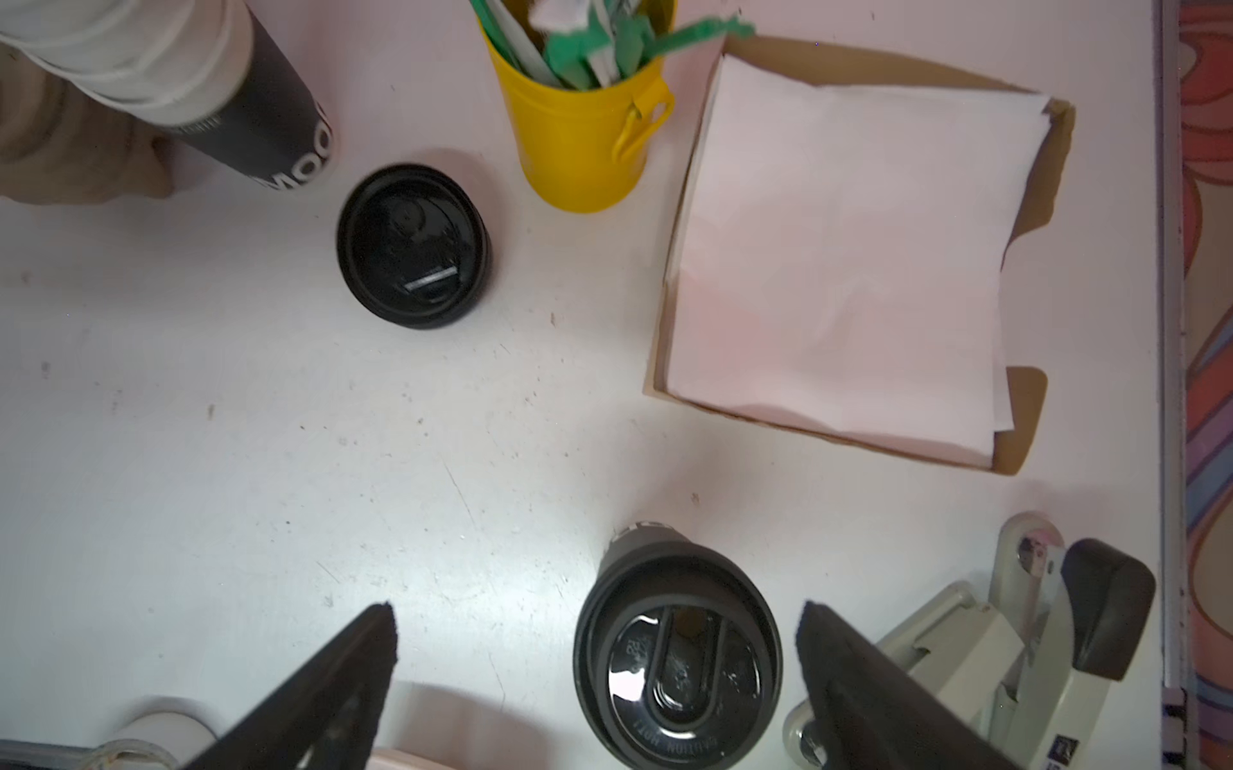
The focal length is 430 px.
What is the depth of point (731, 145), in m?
0.275
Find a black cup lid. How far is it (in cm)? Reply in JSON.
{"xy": [413, 236], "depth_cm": 28.3}
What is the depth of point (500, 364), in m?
0.306
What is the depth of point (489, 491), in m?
0.300
